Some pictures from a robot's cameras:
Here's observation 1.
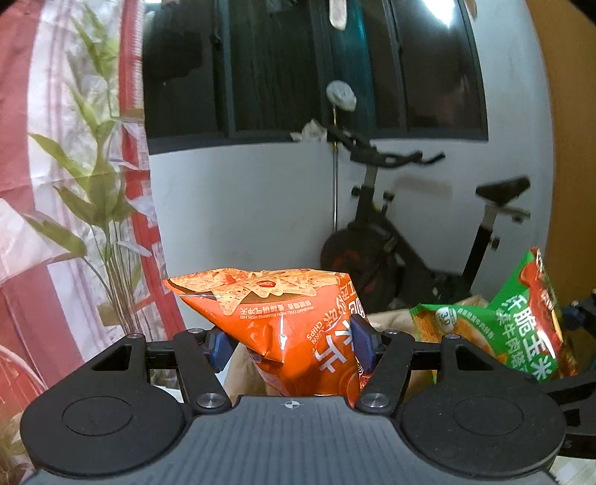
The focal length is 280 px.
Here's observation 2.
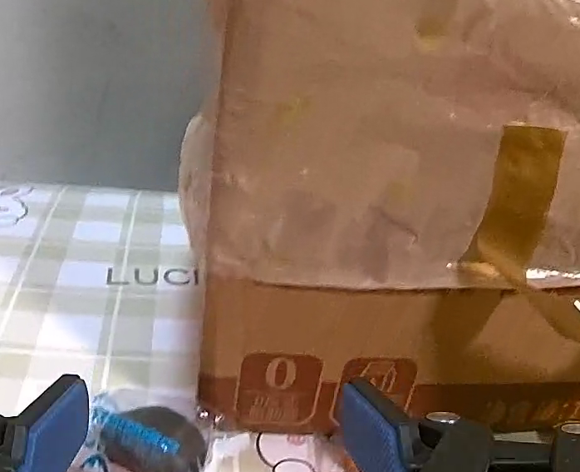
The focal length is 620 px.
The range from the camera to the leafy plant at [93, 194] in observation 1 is 448 millimetres.
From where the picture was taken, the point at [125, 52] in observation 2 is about 1295 millimetres away.
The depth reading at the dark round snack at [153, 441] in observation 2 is 227 millimetres.
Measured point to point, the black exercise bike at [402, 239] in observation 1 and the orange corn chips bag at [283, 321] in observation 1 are 1181 millimetres apart.
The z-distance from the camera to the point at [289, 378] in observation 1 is 117 millimetres.
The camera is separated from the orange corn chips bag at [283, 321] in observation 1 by 123 millimetres.
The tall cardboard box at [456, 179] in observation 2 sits 226 millimetres from the camera.
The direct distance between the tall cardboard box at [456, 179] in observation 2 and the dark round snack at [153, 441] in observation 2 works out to 151 millimetres.
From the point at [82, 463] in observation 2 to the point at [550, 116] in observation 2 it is 235 millimetres.
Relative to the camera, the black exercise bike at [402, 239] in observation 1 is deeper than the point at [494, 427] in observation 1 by 1149 millimetres.
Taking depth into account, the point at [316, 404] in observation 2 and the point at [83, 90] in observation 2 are 1129 millimetres apart.
